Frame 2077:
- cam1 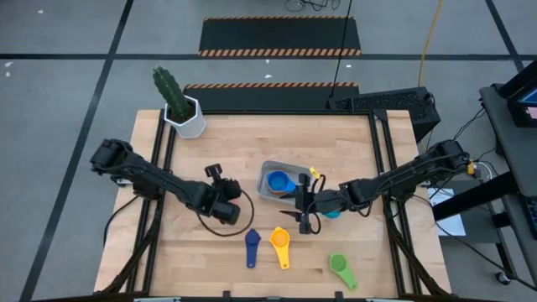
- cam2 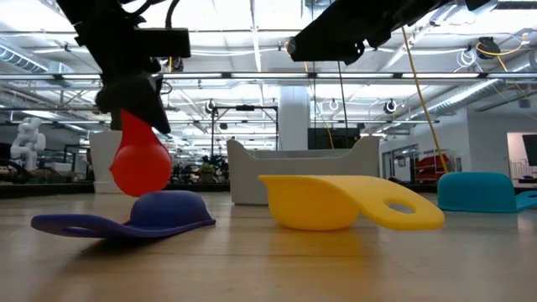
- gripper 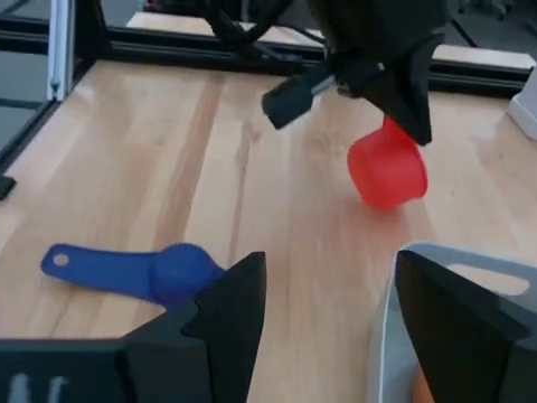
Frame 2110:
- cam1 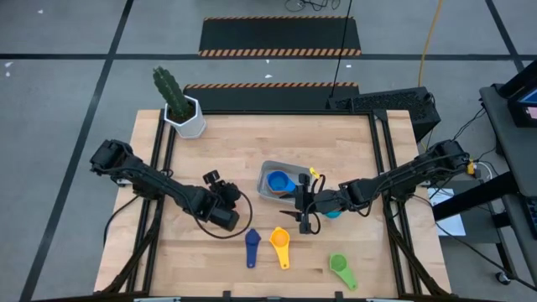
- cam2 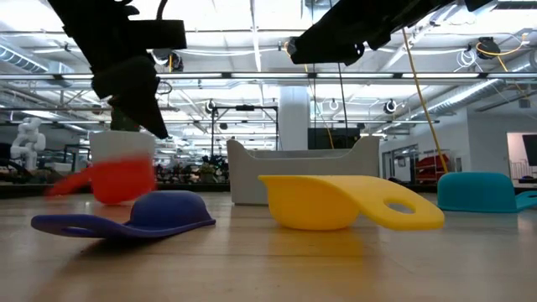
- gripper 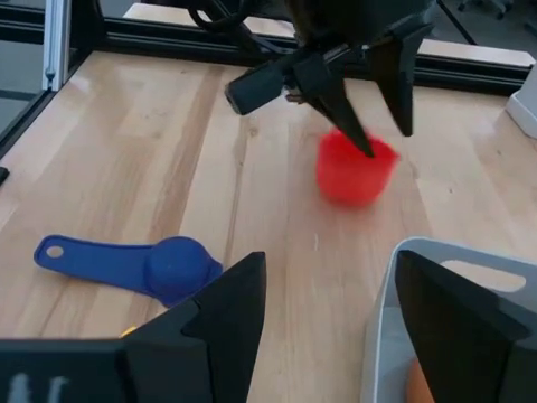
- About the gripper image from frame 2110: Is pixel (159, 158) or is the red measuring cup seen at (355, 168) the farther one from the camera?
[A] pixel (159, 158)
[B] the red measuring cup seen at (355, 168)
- A
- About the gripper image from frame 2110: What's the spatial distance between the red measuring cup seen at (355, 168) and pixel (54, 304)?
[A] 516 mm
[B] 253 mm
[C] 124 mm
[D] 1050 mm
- B
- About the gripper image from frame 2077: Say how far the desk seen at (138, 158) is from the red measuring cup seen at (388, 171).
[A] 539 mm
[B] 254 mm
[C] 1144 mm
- B
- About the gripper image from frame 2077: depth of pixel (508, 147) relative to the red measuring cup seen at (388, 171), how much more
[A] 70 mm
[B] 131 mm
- B
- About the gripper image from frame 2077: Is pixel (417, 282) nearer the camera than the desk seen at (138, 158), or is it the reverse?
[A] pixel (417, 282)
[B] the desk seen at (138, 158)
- A
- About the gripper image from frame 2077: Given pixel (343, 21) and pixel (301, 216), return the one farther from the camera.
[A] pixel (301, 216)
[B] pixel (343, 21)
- A
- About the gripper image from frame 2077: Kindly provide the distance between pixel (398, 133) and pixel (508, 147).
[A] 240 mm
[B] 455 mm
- A
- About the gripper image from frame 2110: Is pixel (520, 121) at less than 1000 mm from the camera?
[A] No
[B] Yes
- B
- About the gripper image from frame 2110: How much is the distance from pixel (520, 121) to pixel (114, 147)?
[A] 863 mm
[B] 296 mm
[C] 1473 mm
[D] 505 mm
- D
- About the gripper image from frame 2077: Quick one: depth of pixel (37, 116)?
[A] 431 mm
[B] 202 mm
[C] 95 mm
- A
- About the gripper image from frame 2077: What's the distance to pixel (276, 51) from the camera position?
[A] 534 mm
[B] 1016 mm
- A
